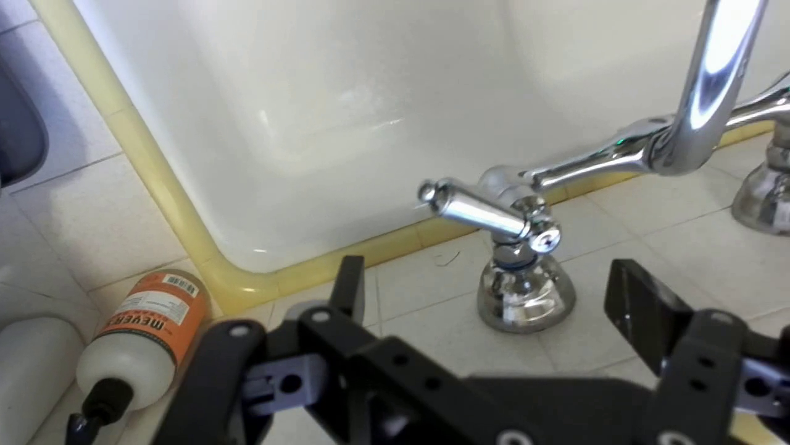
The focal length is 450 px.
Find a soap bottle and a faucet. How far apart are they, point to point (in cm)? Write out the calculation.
Soap bottle: at (133, 356), depth ≈ 33.7 cm
Faucet: at (665, 146), depth ≈ 27.0 cm
Gap in the image plane ≈ 38.4 cm
Depth gap = 33.7 − 27.0 = 6.7 cm
Distance = √(gap in the image plane² + depth gap²) = √(38.4² + 6.7²) = 39.0 cm
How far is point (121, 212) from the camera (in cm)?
40.9
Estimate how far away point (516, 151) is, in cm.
46.9
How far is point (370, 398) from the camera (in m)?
0.094
